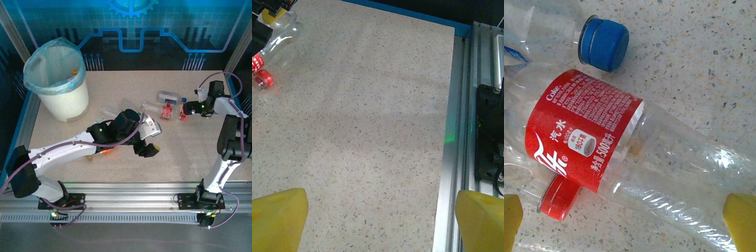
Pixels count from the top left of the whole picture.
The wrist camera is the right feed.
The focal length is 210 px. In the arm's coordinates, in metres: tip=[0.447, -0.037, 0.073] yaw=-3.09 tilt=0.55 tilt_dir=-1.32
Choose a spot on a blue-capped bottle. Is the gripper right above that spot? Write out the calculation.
Blue-capped bottle: pixel (604, 43)
Where the gripper would land: (632, 181)
Error right in the image ≈ -0.013 m
Error up in the image ≈ 0.087 m
Image right, in the arm's axes = (cos(yaw), sin(yaw)) = (cos(-3.09), sin(-3.09)) = (-0.999, -0.052)
Image up, in the arm's axes = (-sin(yaw), cos(yaw)) = (0.052, -0.999)
Move = error right × image right + error up × image up = -0.013 × (-0.999, -0.052) + 0.087 × (0.052, -0.999) = (0.018, -0.086) m
Target = tip + move = (0.447, -0.037) + (0.018, -0.086) = (0.465, -0.123) m
Length of the move = √(0.018² + (-0.086)²) = 0.088 m
Lined up (within 0.02 m)? 0.088 ≥ 0.02, so no
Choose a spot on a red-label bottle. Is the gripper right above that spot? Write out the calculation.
Red-label bottle: pixel (582, 136)
Where the gripper would land: (632, 181)
Error right in the image ≈ -0.018 m
Error up in the image ≈ 0.031 m
Image right, in the arm's axes = (cos(yaw), sin(yaw)) = (cos(-3.09), sin(-3.09)) = (-0.999, -0.052)
Image up, in the arm's axes = (-sin(yaw), cos(yaw)) = (0.052, -0.999)
Move = error right × image right + error up × image up = -0.018 × (-0.999, -0.052) + 0.031 × (0.052, -0.999) = (0.020, -0.030) m
Target = tip + move = (0.447, -0.037) + (0.020, -0.030) = (0.467, -0.067) m
Length of the move = √(0.020² + (-0.030)²) = 0.036 m
Lined up (within 0.02 m)? 0.036 ≥ 0.02, so no
